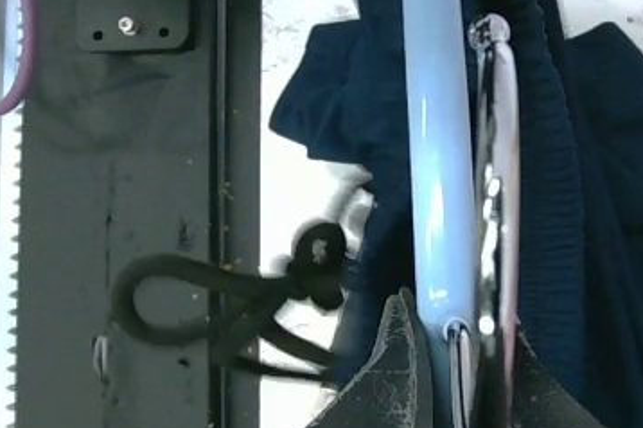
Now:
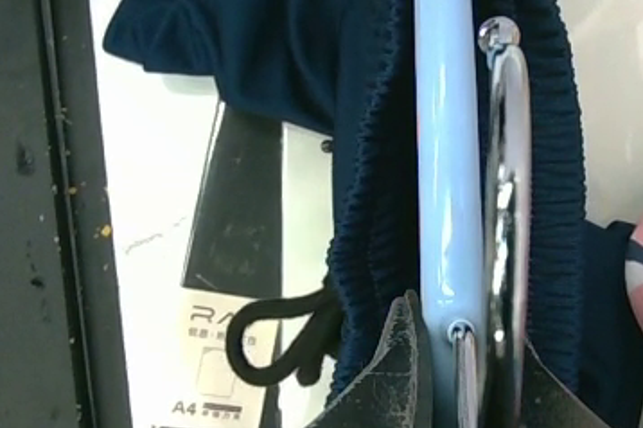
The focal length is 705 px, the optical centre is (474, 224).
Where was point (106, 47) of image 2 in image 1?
[272, 126]
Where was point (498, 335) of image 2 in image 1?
moved
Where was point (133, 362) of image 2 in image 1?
out of view
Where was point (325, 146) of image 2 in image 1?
hidden
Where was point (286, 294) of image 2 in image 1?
hidden
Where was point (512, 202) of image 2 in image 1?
moved
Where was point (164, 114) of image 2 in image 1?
[321, 197]
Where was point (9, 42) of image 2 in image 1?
[184, 116]
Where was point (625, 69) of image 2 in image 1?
out of view
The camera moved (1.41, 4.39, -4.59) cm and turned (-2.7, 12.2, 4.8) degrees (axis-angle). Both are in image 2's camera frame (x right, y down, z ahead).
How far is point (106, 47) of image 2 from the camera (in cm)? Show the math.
Match in image 1: (272, 126)
Lens distortion: small
Without the rotation = (272, 126) rotated by (2.7, -12.2, -4.8) degrees = (84, 107)
Disparity in y = 107 - 47 = 60 px
Pixels from centre = 107 - 224 = -117 px
Depth = (focal length × move down - pixels from centre × move ahead) / disparity = (705 × 4.39 - (-117) × (-4.59)) / 60 = (3094.95 - 537.03) / 60 = 2557.92 / 60 = 42.6 cm
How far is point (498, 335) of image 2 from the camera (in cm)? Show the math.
Match in image 1: it moved, so can't triangulate
Estimated depth ≈ 10.6 cm
